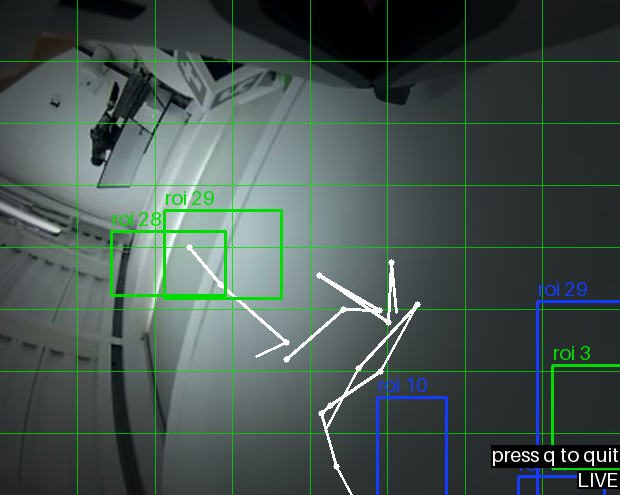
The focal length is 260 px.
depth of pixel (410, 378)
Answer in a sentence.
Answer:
It's about 224 mm away.
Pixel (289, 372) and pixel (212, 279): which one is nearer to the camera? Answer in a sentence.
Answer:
The closer one is pixel (289, 372).
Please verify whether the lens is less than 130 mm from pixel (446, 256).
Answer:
nope
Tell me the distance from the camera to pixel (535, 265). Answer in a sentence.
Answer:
It's about 156 mm away.
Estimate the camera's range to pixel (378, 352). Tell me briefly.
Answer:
Somewhere near 259 mm.
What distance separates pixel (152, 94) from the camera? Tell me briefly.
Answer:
About 3563 mm from the camera.
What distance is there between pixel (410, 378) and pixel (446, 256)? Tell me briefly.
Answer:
Approximately 123 mm.
